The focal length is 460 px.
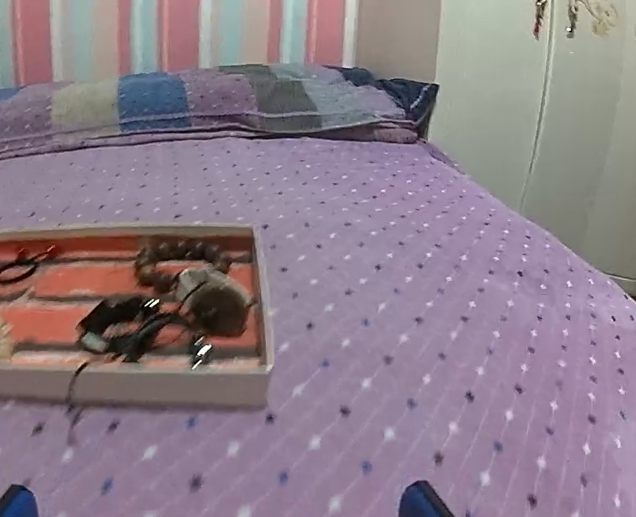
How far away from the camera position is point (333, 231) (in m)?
0.577

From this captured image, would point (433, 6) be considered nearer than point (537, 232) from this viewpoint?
No

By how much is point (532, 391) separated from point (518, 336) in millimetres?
85

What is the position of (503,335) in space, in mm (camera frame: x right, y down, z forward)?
(183, 66, 420)

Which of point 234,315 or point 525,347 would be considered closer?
point 234,315

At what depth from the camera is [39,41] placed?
131.0 centimetres

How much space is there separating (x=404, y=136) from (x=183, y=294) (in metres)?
0.980

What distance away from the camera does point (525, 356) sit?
39.3 cm

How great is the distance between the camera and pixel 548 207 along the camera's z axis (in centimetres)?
144.4

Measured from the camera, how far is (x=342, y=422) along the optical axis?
295 millimetres

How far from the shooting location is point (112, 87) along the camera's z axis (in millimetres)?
988

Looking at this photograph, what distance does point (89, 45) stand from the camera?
138.3cm

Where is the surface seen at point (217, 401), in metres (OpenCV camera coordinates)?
(-0.065, 0.094, 0.288)

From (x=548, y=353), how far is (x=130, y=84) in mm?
1040

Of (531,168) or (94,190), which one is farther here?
(531,168)

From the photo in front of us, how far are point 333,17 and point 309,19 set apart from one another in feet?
0.316

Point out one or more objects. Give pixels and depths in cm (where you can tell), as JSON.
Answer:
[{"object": "white-rimmed tray", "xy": [73, 381], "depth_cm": 26.2}, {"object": "striped pillow", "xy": [81, 112], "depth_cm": 93.8}, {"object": "watch", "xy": [215, 299], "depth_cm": 35.2}, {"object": "wooden bead bracelet", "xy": [167, 254]}, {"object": "white wardrobe", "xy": [589, 48]}]

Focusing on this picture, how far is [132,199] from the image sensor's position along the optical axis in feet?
2.056
